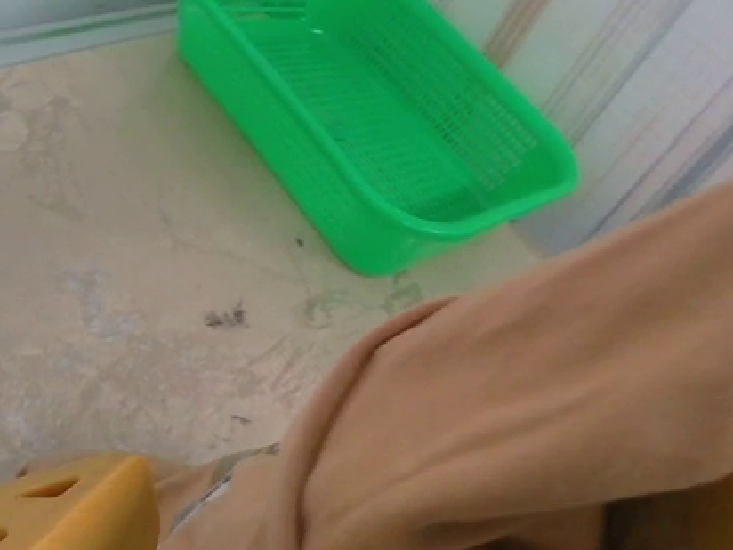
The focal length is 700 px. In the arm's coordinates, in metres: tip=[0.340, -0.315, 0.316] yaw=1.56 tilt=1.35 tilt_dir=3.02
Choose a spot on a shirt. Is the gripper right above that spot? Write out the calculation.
Shirt: pixel (648, 353)
Going straight down, the gripper lands at: (415, 476)
Gap right in the picture ≈ 0.010 m
Gap up in the picture ≈ -0.002 m
Picture right, in the arm's axes = (cos(yaw), sin(yaw)) = (cos(1.56), sin(1.56)) = (0.011, 1.000)
Picture up, in the arm's axes = (-sin(yaw), cos(yaw)) = (-1.000, 0.011)
Move = gap right · picture right + gap up · picture up = 0.010 · (0.011, 1.000) + (-0.002) · (-1.000, 0.011) = (0.002, 0.010) m
New position = tip + move = (0.340, -0.315) + (0.002, 0.010) = (0.342, -0.305) m
Distance to move = √(0.002² + 0.010²) = 0.010 m
Lined up (within 0.02 m)? 0.010 < 0.02, so yes
